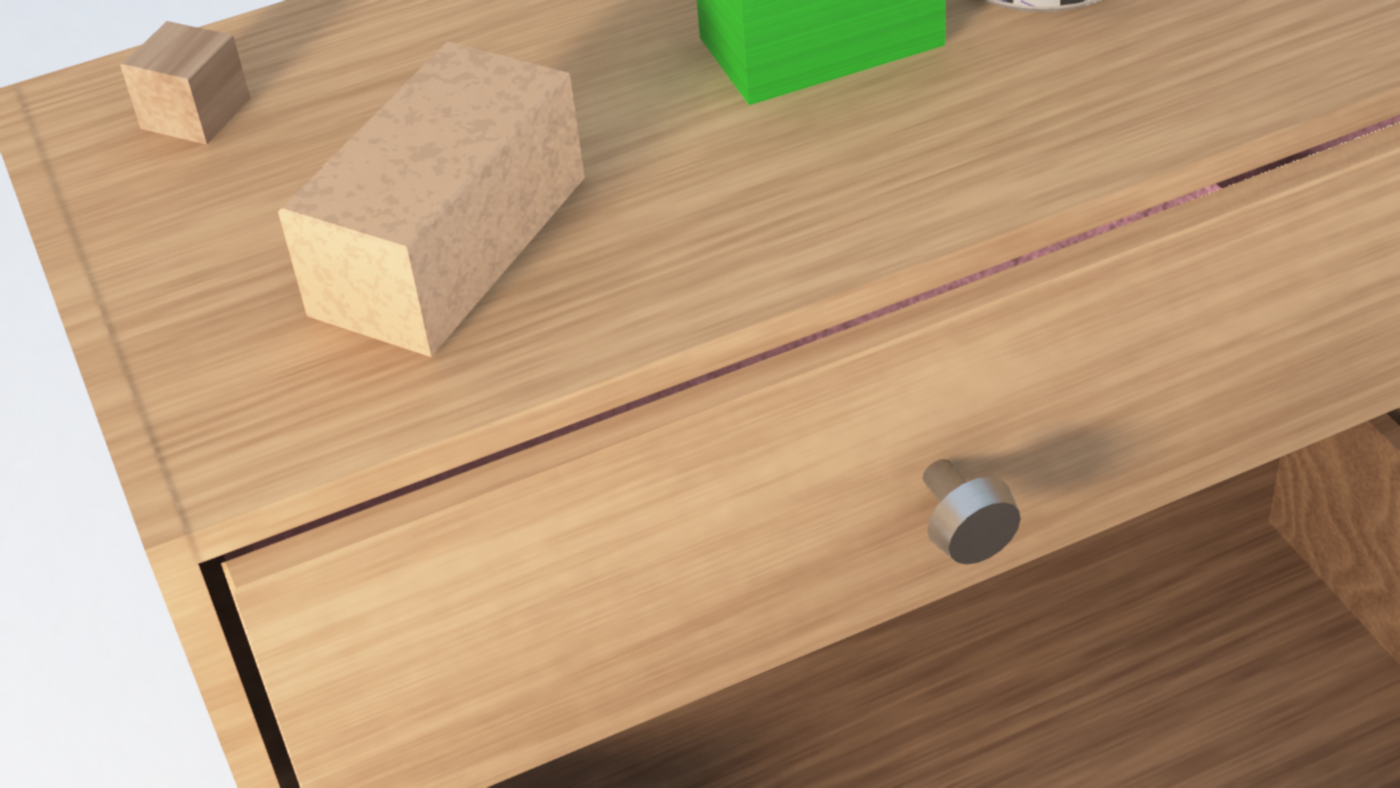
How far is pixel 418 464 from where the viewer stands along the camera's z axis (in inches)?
21.64

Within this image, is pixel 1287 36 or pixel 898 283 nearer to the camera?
pixel 898 283

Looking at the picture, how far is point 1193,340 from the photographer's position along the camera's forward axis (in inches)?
25.18

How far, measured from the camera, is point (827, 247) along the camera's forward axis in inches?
23.29

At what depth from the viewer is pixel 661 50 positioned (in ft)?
2.183

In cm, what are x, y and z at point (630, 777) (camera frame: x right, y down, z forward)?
(-2.6, 14.2, 77.8)

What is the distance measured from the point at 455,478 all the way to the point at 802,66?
17.6cm

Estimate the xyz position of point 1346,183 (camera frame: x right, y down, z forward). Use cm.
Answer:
(19.2, -6.3, 62.3)

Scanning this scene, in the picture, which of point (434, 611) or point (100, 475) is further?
point (100, 475)

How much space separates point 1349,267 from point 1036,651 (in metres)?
0.229

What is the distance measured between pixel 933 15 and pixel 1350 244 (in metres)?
0.146

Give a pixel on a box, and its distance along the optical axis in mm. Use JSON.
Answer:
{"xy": [434, 197], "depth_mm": 557}

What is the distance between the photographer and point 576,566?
1.914ft

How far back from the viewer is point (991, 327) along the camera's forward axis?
595 mm

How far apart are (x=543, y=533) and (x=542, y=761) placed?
9.7 centimetres

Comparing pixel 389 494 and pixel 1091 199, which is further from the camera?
pixel 389 494

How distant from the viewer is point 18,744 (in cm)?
100.8

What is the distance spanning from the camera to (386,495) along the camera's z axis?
717mm
